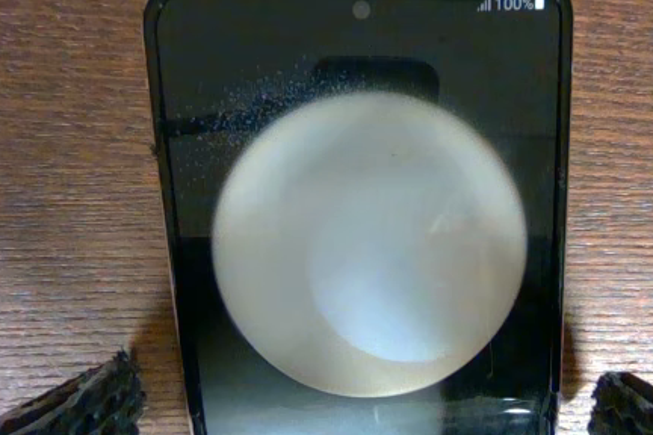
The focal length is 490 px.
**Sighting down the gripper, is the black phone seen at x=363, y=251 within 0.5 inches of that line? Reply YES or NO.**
NO

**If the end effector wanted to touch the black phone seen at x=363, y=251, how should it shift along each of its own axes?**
left 0.1 inches, up 1.1 inches and forward 0.3 inches

